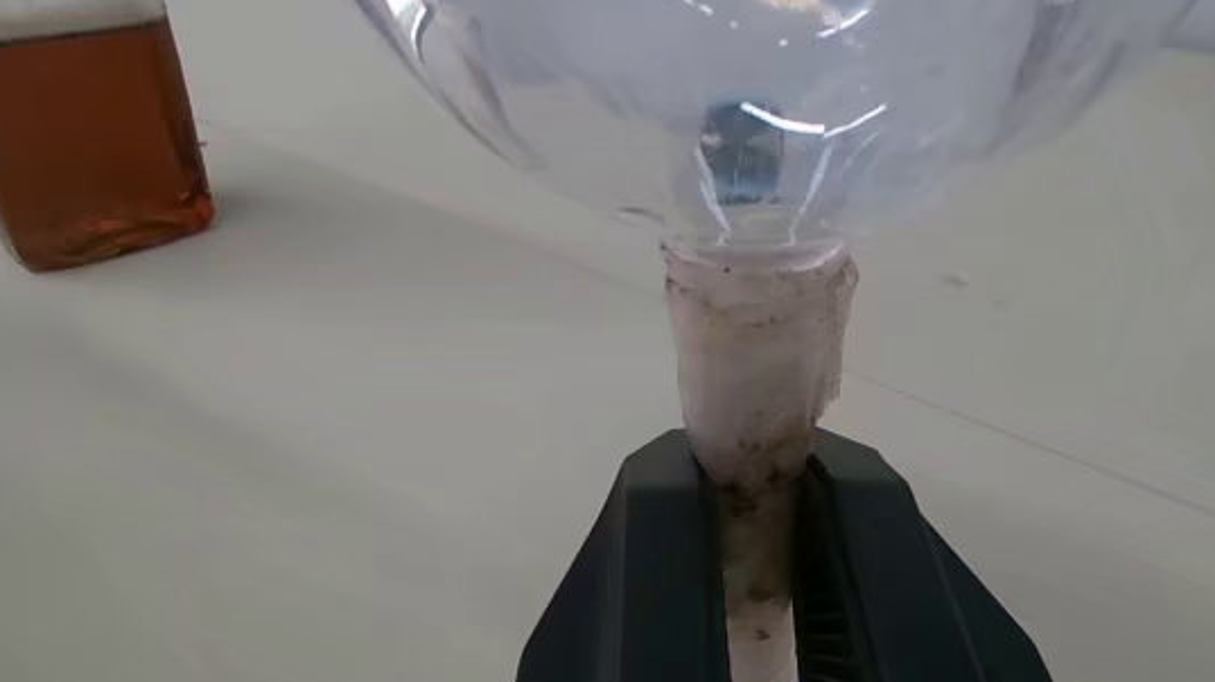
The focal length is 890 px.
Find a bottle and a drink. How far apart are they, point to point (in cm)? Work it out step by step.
Bottle: pixel (62, 80), depth: about 22.7 cm
Drink: pixel (82, 186), depth: about 24.0 cm
Gap in the image plane: about 2.5 cm
Depth gap = 24.0 - 22.7 = 1.3 cm
Distance = sqrt(gap in the image plane^2 + depth gap^2) = sqrt(2.5^2 + 1.3^2) = 2.8 cm
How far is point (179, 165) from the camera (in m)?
0.254
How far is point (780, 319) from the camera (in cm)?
7.4
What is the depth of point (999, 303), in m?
0.231
